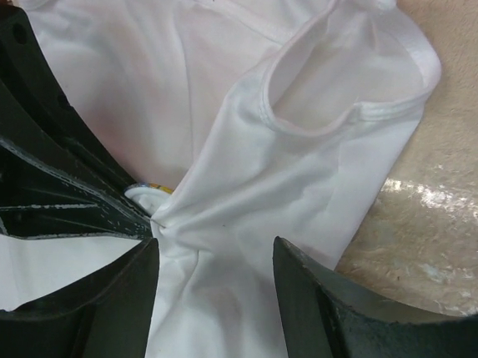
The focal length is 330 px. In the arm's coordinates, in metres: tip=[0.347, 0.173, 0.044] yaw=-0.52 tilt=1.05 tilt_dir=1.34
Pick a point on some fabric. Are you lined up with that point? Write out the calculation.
Fabric: pixel (178, 70)
Going straight down, the gripper lands at: (232, 244)
Error right in the picture ≈ -0.035 m
Error up in the picture ≈ 0.102 m
Picture right, in the arm's axes = (cos(yaw), sin(yaw)) = (cos(-0.52), sin(-0.52)) = (0.868, -0.497)
Picture up, in the arm's axes = (-sin(yaw), cos(yaw)) = (0.497, 0.868)
Move = error right * picture right + error up * picture up = -0.035 * (0.868, -0.497) + 0.102 * (0.497, 0.868) = (0.020, 0.106) m
New position = tip + move = (0.347, 0.173) + (0.020, 0.106) = (0.367, 0.279) m
Distance to move = sqrt(0.020^2 + 0.106^2) = 0.108 m
Lined up (within 0.02 m)? 0.108 >= 0.02, so no
